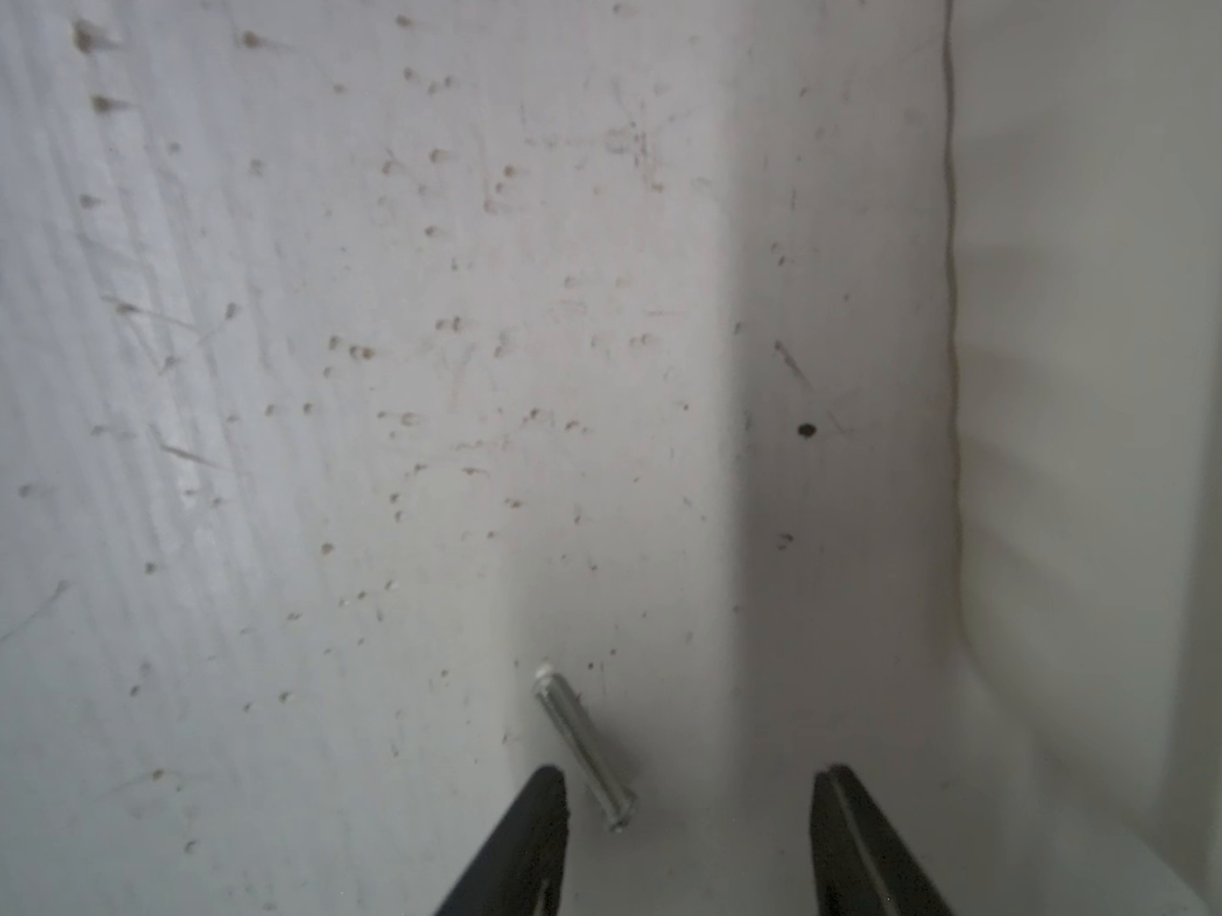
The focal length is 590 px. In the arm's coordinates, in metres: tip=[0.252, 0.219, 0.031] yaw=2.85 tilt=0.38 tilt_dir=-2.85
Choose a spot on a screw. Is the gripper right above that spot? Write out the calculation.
Screw: pixel (553, 692)
Spot straight below the gripper: (653, 704)
Gap right in the picture ~ -0.019 m
Gap up in the picture ~ 0.007 m
Picture right, in the arm's axes = (cos(yaw), sin(yaw)) = (cos(2.85), sin(2.85)) = (-0.958, 0.287)
Picture up, in the arm's axes = (-sin(yaw), cos(yaw)) = (-0.287, -0.958)
Move = gap right * picture right + gap up * picture up = -0.019 * (-0.958, 0.287) + 0.007 * (-0.287, -0.958) = (0.016, -0.012) m
Goal = tip + move = (0.252, 0.219) + (0.016, -0.012) = (0.268, 0.207) m
Length of the move = sqrt(0.016**2 + (-0.012)**2) = 0.02000 m
Lined up (within 0.02 m)? 0.02000 >= 0.02, so no
